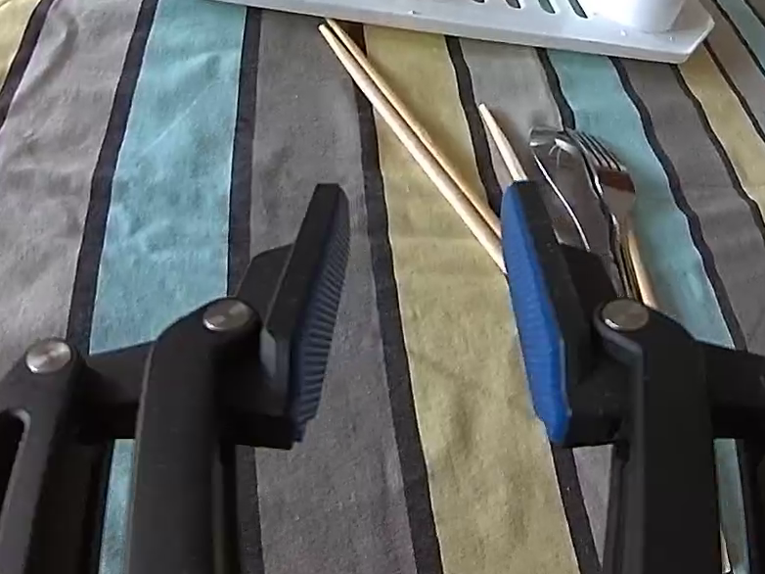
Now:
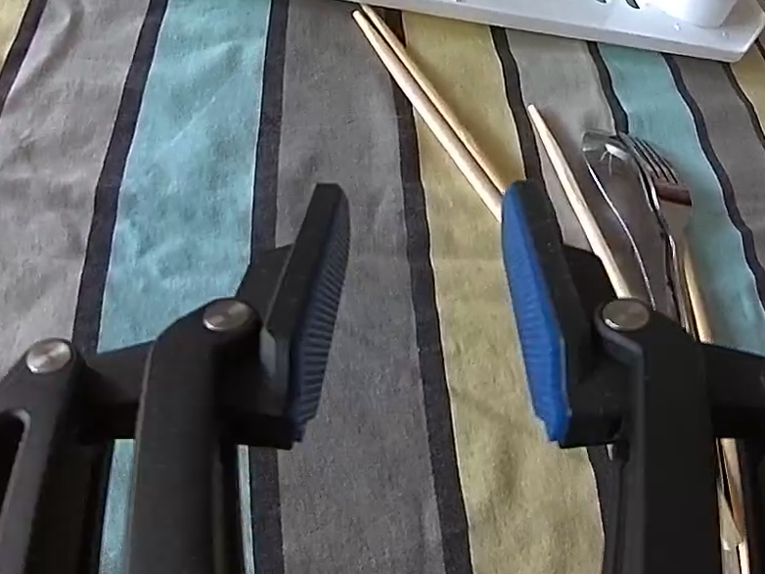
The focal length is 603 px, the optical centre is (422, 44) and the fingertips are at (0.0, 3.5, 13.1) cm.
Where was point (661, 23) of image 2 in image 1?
[609, 29]
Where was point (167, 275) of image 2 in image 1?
[155, 250]
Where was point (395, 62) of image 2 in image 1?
[357, 68]
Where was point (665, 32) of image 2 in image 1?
[613, 38]
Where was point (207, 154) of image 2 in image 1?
[190, 148]
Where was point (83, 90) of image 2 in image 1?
[79, 95]
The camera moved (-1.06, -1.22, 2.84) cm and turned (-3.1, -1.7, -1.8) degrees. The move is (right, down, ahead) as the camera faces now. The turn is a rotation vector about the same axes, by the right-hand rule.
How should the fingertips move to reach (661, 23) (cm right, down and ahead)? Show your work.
In image 1: (609, 29)
Lens distortion: too large to triangulate
Depth ≈ 31.6 cm
Right of the camera ≈ 13.3 cm
Down from the camera ≈ -1.2 cm
Offset = (right, down, depth) - fingertips = (13.3, -1.2, 31.6) - (0.0, 3.5, 13.1) = (13.3, -4.7, 18.5) cm
Between the fingers? no
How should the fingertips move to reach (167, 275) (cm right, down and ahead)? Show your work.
In image 1: (155, 250)
Lens distortion: noticeable, but triangulation still works here
Without the rotation = (155, 250) rotated by (3.1, 1.7, 1.8) degrees = (175, 204)
Parallax in y = 204 - 275 = -71 px
Pixels from centre = 204 - 44 = 160 px
Depth = (focal length · move down - pixels from centre · move ahead) / parallax = (603 · (-1.22) - 160 · 2.84) / (-71) = (-735.66 - 454.4) / (-71) = -1190.06 / (-71) = 16.8 cm
Right of the camera ≈ -8.0 cm
Down from the camera ≈ 7.3 cm
Offset = (right, down, depth) - fingertips = (-8.0, 7.3, 16.8) - (0.0, 3.5, 13.1) = (-8.0, 3.8, 3.7) cm
Between the fingers? no
